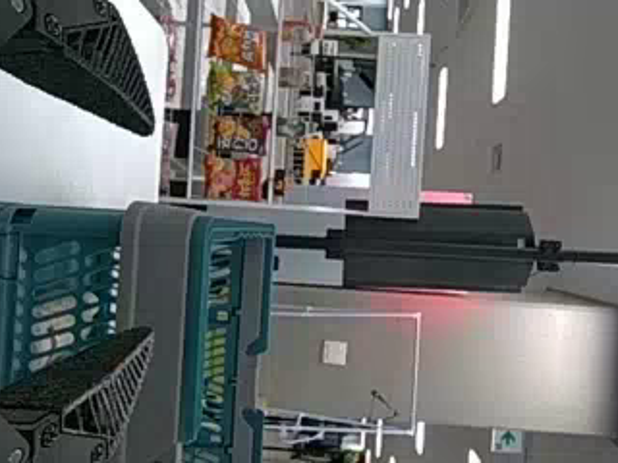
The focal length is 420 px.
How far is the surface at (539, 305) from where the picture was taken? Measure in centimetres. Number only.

222.7

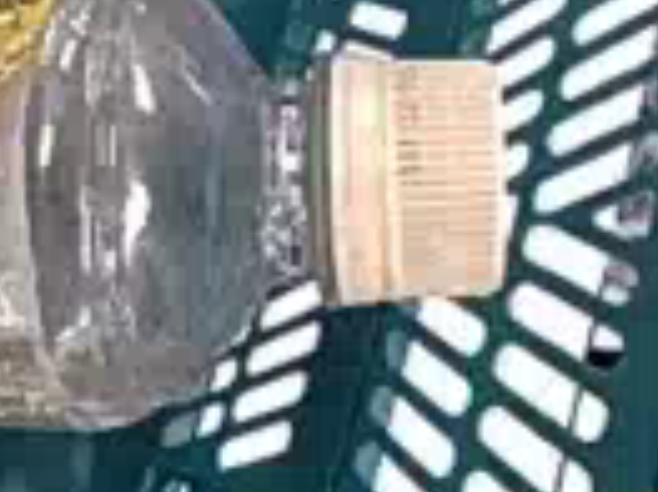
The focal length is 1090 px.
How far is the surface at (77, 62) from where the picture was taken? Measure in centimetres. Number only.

12.5

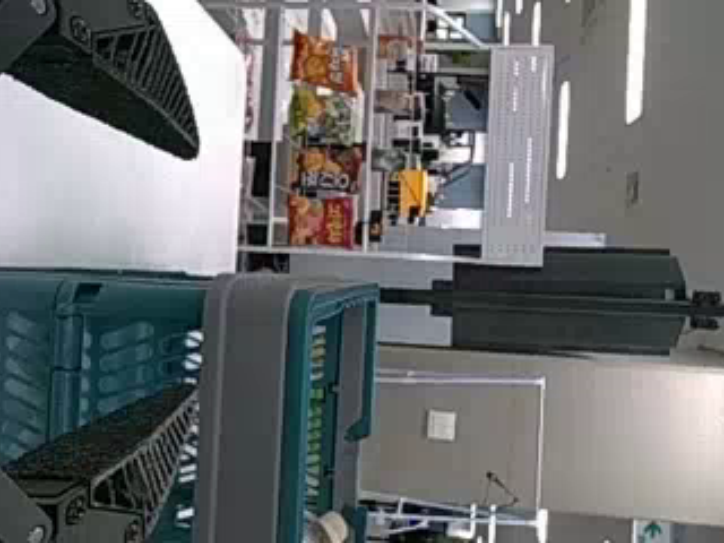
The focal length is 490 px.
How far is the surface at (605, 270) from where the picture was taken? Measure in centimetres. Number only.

150.4

